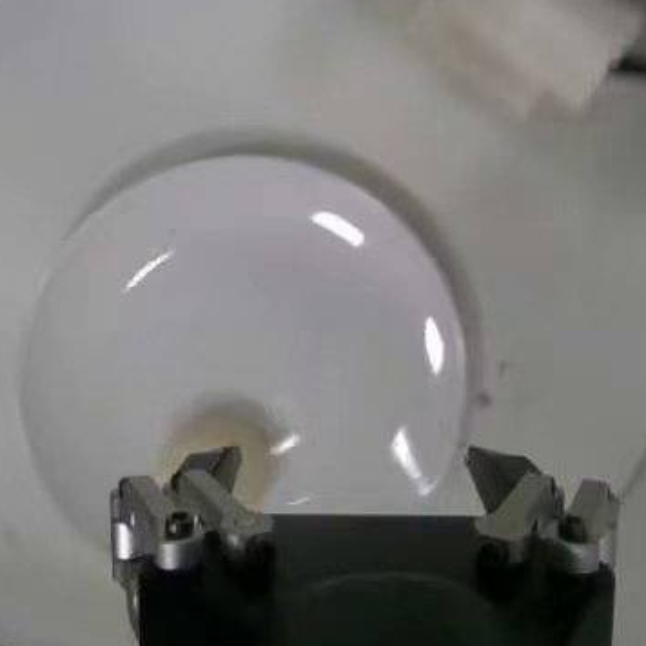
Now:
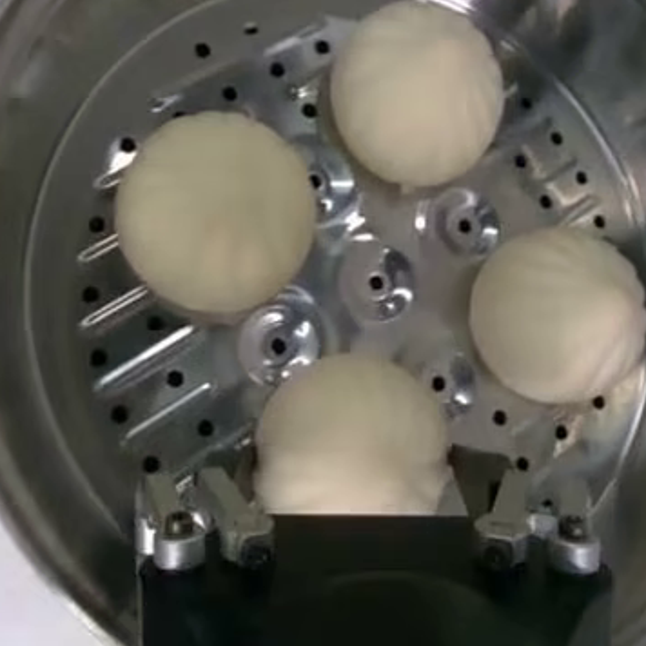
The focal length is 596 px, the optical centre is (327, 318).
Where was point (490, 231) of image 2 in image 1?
out of view
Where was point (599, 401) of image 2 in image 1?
out of view
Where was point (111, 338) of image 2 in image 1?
out of view
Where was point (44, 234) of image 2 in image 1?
out of view
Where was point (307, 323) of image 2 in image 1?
out of view
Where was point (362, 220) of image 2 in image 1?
out of view
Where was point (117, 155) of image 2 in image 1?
out of view
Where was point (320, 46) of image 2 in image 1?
out of view
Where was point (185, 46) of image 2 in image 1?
out of view
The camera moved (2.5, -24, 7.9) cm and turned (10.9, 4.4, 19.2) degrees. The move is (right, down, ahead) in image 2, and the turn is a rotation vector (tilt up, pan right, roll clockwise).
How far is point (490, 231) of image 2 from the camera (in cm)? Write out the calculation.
Same point in image 1: out of view, so can't triangulate
Depth ≈ 27.2 cm
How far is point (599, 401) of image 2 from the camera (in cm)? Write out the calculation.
Same point in image 1: out of view, so can't triangulate
Depth ≈ 27.5 cm
